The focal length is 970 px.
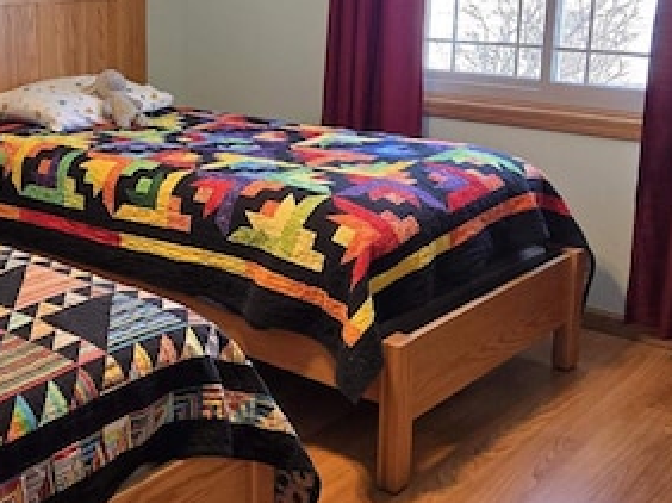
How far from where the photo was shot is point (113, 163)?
3.03 metres

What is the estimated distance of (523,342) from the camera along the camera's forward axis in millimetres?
3076

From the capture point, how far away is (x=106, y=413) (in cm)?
172

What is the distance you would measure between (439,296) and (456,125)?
1.30 m

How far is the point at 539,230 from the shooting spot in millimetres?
3135

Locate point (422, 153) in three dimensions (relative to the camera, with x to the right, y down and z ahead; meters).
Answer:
(0.27, -0.32, 3.19)

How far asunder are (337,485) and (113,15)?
244 cm

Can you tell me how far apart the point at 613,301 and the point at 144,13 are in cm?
230

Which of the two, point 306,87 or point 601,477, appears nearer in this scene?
point 601,477

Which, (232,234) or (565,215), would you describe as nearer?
(232,234)

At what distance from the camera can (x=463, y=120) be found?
3.87m

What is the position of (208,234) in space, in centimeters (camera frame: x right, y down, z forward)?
(-36, -5, 275)

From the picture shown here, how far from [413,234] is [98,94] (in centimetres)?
167

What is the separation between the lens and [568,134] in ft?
12.0

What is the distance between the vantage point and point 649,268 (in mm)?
3520

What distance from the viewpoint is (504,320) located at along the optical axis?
295 cm

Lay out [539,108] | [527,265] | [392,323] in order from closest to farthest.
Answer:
[392,323]
[527,265]
[539,108]

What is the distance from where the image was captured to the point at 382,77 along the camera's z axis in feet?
12.7

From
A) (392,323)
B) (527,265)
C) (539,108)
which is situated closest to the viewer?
(392,323)

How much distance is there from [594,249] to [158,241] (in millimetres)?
1673

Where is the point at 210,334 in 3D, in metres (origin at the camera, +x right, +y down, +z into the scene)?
(-0.26, 0.17, 1.99)

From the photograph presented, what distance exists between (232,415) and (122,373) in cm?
31
